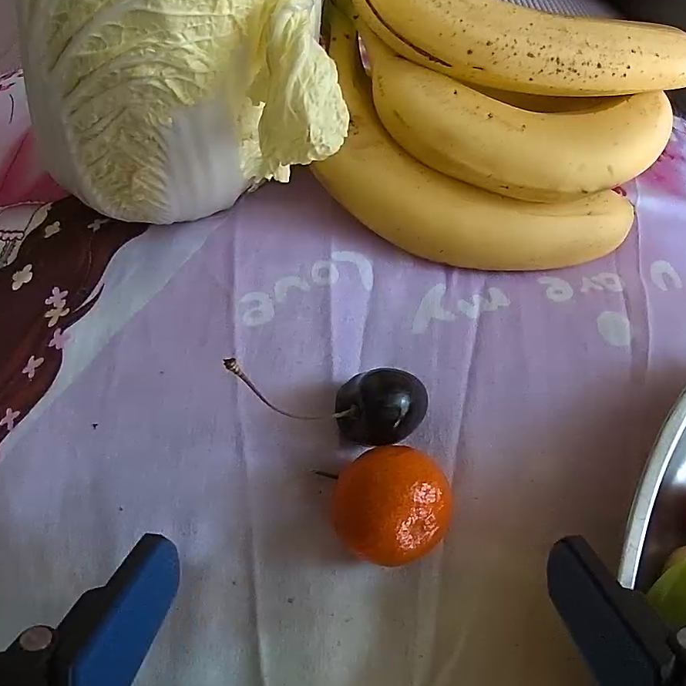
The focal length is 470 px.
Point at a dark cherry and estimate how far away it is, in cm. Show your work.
Position in the image: (381, 405)
Endpoints: (335, 406), (427, 406)
Apparent span = 427 - 335 = 92 px
Physical span ~ 3.0 cm
Depth = focal length * physical span / apparent span = 470 * 3.0 / 92 = 15.3 cm
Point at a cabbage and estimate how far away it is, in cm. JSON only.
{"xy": [179, 79], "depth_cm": 10.3}
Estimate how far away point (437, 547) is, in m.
0.154
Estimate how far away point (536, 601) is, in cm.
14.8
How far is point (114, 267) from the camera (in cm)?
18.3
